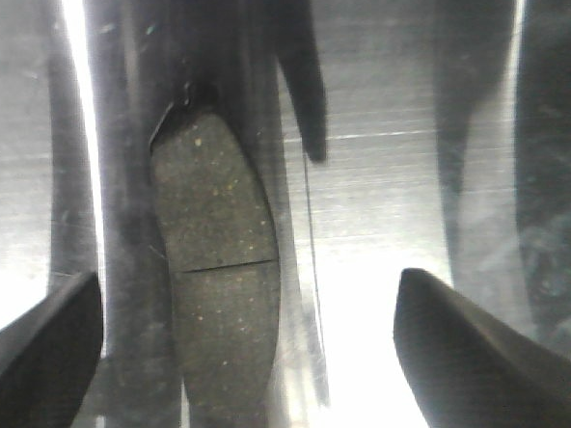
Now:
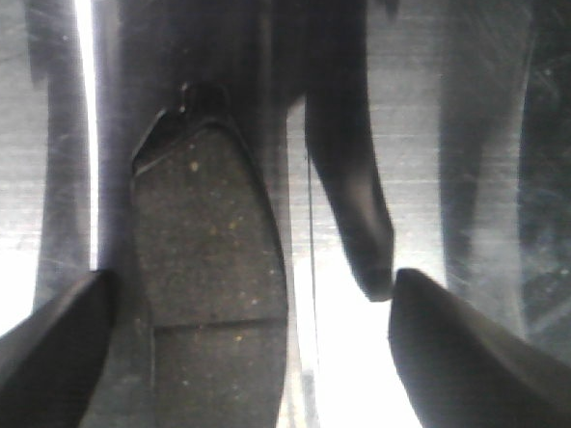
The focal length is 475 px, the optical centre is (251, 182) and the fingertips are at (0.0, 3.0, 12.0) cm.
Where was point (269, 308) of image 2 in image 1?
[263, 253]
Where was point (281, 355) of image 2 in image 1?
[275, 291]
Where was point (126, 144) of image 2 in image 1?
[144, 132]
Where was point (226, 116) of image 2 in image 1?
[219, 104]
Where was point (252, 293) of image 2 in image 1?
[249, 240]
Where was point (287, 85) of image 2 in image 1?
[269, 78]
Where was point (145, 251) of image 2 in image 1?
[163, 211]
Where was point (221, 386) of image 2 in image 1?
[229, 319]
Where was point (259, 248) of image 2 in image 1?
[252, 204]
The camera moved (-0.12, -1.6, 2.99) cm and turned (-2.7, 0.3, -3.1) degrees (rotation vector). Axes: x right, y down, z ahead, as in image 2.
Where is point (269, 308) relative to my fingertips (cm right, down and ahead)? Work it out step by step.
Match in image 1: (263, 253)
Lens distortion: small
Corrected for the turn = (263, 253) rotated by (2.7, -0.3, 3.1) degrees = (257, 231)
Disparity in y = 231 - 308 = -77 px
Pixels from centre = 231 - 182 = 49 px
Depth = (focal length * move down - pixels from centre * move ahead) / disparity = (475 * (-1.6) - 49 * 2.99) / (-77) = (-760 - 146.51) / (-77) = -906.51 / (-77) = 11.8 cm
Right of the camera = (x - centre x) * depth / focal length = (269 - 251) * 11.8 / 475 = 0.4 cm
Down from the camera = (y - centre y) * depth / focal length = (308 - 182) * 11.8 / 475 = 3.1 cm
From the fingertips = (right, down, depth) - fingertips = (0.4, 3.1, 11.8) - (0.0, 3.0, 12.0) = (0.4, 0.1, -0.2) cm
Between the fingers? yes
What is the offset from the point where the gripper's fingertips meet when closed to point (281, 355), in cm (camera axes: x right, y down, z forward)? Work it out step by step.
Match in image 1: (275, 291)
Lens distortion: small
Corrected for the turn = (275, 291) rotated by (2.7, -0.3, 3.1) degrees = (267, 269)
Disparity in y = 269 - 355 = -86 px
Pixels from centre = 269 - 182 = 87 px
Depth = (focal length * move down - pixels from centre * move ahead) / disparity = (475 * (-1.6) - 87 * 2.99) / (-86) = (-760 - 260.13) / (-86) = -1020.13 / (-86) = 11.9 cm
Right of the camera = (x - centre x) * depth / focal length = (281 - 251) * 11.9 / 475 = 0.8 cm
Down from the camera = (y - centre y) * depth / focal length = (355 - 182) * 11.9 / 475 = 4.3 cm
From the fingertips = (right, down, depth) - fingertips = (0.8, 4.3, 11.9) - (0.0, 3.0, 12.0) = (0.8, 1.3, -0.1) cm
Between the fingers? maybe
